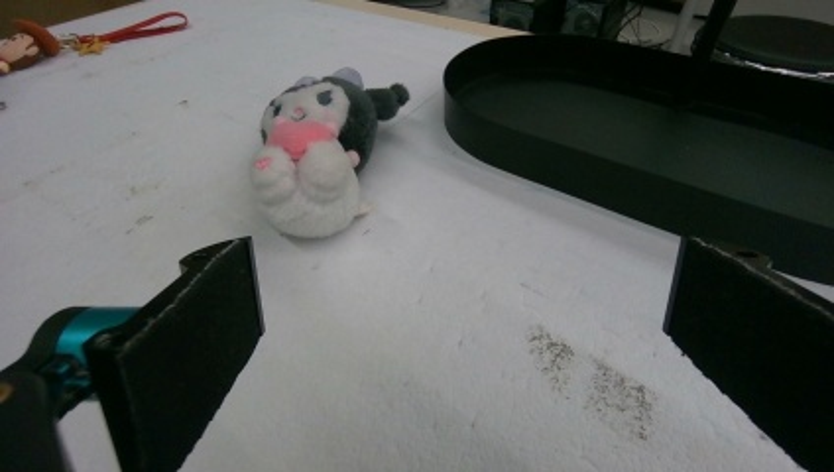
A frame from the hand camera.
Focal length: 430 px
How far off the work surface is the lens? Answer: It's 156 mm up.
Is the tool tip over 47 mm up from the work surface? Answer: yep
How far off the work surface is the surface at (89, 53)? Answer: Its height is 0 mm.
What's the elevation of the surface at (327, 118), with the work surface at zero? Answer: Its height is 47 mm.
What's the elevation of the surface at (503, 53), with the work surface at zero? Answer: It's 20 mm up.
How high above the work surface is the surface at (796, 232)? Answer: Its height is 23 mm.
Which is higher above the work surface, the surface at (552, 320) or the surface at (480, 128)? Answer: It's the surface at (480, 128).
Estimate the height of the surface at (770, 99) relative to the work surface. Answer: Its height is 16 mm.
